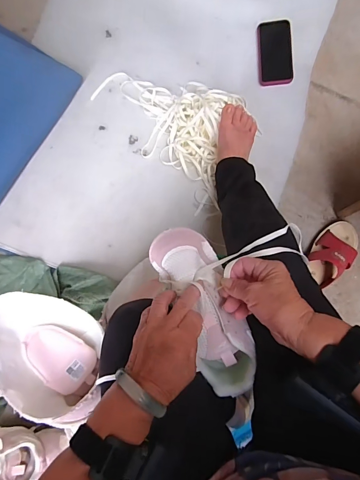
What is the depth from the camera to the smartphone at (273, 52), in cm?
78.1
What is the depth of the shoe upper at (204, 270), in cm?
41.6
